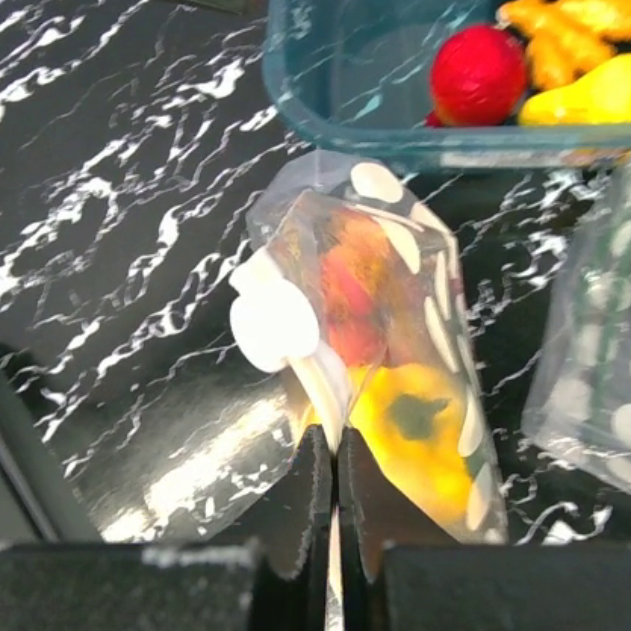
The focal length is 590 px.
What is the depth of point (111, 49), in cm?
52.9
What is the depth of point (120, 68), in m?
0.523
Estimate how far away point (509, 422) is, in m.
0.400
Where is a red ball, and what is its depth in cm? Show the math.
Location: (478, 74)
Edge pixels: (430, 74), (525, 74)
Size in pixels = 525 - 430 = 95 px
True size ≈ 6.5 cm
Distance = focal length * true size / size in pixels = 590 * 6.5 / 95 = 40.4 cm
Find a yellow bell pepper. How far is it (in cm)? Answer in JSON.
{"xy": [619, 91], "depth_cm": 37.5}
